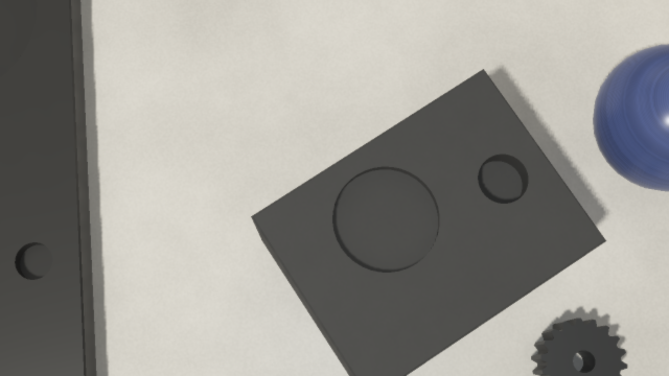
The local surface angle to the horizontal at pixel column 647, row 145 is 50°.
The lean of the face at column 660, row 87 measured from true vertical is 66°.
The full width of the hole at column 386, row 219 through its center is 1 inch.
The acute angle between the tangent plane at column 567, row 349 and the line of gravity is 90°.
